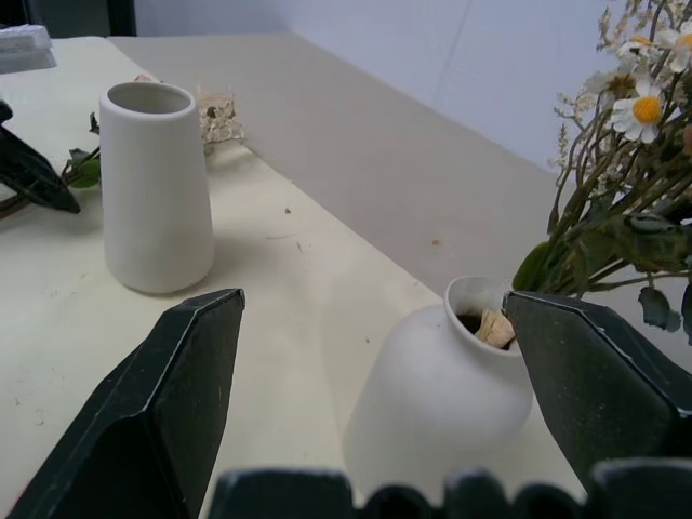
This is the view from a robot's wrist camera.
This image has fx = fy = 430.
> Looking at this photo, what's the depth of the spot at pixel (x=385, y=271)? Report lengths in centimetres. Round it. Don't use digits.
forty-one centimetres
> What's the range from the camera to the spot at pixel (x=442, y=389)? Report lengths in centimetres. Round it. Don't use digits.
nineteen centimetres
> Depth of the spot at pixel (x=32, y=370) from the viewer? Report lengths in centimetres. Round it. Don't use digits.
twenty-six centimetres
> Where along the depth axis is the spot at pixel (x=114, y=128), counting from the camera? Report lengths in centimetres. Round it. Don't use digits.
twenty-five centimetres
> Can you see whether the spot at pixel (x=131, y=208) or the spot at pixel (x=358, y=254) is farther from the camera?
the spot at pixel (x=358, y=254)
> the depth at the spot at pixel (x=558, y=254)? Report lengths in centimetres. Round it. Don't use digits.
seventeen centimetres
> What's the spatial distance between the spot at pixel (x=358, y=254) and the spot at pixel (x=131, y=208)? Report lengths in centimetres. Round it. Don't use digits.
twenty-one centimetres
